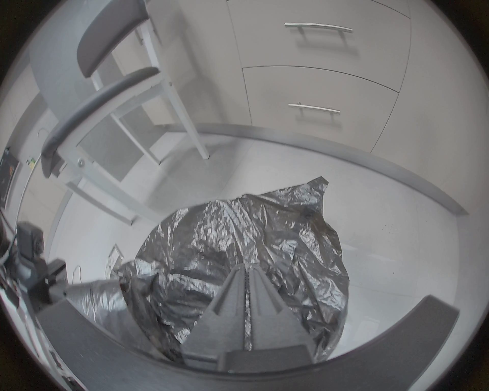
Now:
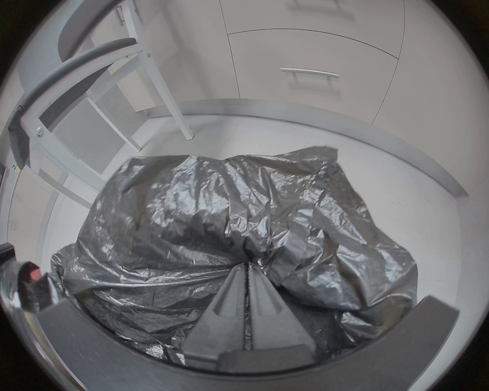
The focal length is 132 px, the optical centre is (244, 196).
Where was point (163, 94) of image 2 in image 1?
[184, 120]
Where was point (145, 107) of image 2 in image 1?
[164, 122]
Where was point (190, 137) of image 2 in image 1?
[207, 157]
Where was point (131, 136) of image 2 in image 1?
[150, 148]
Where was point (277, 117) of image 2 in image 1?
[285, 141]
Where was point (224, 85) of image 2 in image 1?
[238, 113]
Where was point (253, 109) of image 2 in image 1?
[264, 134]
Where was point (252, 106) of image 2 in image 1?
[263, 131]
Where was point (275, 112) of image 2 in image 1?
[283, 137]
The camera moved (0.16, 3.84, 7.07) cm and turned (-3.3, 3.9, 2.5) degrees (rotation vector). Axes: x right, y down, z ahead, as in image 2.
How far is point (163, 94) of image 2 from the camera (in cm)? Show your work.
Match in image 1: (184, 120)
Lens distortion: too large to triangulate
Depth ≈ 32.6 cm
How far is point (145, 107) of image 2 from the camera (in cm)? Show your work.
Match in image 1: (164, 122)
Lens distortion: too large to triangulate
Depth ≈ 59.8 cm
